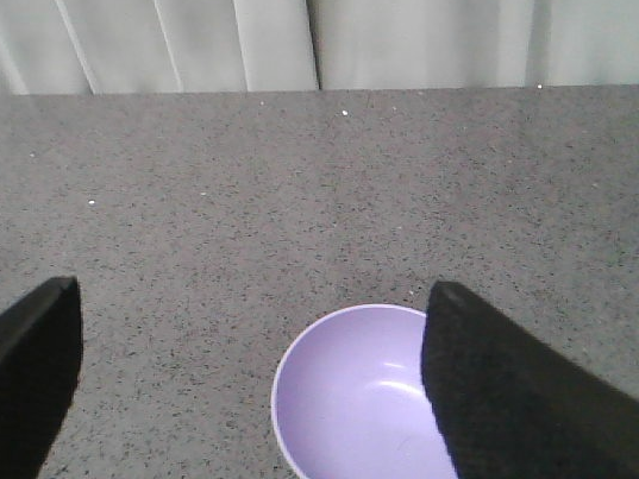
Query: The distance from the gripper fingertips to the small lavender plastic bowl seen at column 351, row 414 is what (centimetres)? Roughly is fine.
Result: 31
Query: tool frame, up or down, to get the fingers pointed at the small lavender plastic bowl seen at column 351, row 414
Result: down
